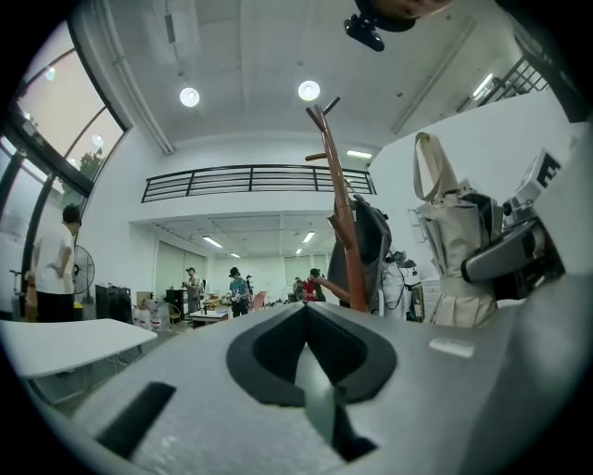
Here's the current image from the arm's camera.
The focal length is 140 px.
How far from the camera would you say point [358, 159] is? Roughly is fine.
The camera is 4.9 m from point [358, 159].
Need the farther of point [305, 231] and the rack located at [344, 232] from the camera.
That would be point [305, 231].
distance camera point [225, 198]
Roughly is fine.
Maybe 2.5 m.
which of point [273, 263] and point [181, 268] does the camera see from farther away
That would be point [273, 263].
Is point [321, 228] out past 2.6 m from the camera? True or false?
True.
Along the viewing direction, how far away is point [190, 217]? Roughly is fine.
Point [190, 217] sits about 2.4 m away.
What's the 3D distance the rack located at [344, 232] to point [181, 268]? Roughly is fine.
Close to 6.5 m.
